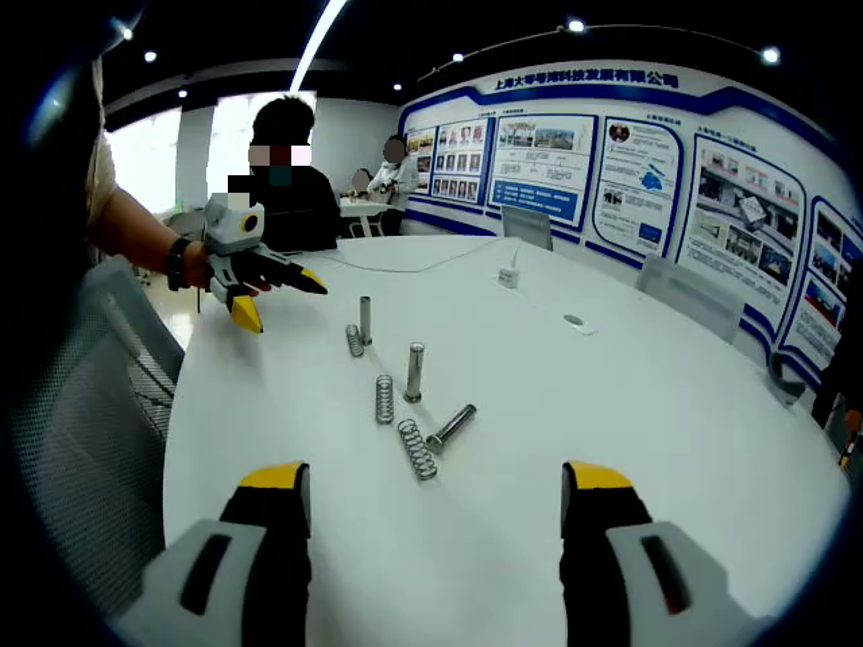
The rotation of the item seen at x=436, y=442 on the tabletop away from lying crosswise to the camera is 45°.
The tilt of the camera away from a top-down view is 63°.
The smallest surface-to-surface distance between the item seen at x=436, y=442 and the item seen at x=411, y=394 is 4.1 cm.
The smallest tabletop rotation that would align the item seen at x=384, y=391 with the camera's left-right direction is 84°.
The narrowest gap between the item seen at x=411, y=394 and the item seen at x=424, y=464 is 2.5 cm.
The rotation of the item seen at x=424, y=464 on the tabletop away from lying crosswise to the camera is 67°.
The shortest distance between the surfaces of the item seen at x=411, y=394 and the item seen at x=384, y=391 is 1.0 cm.
